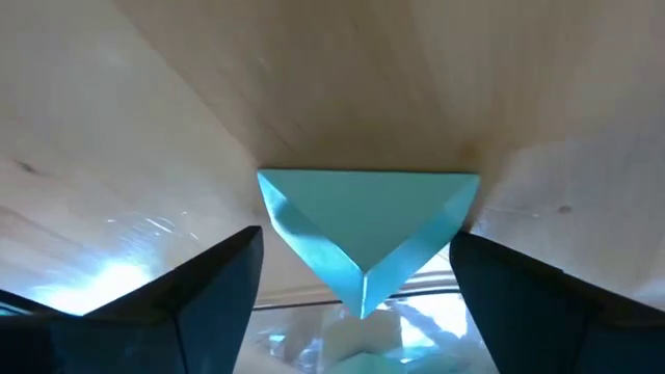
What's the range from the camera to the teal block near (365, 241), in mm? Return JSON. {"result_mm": 83}
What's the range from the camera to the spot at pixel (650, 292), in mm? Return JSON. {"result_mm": 126}
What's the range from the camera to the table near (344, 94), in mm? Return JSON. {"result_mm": 71}
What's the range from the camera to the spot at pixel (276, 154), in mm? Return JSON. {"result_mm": 85}
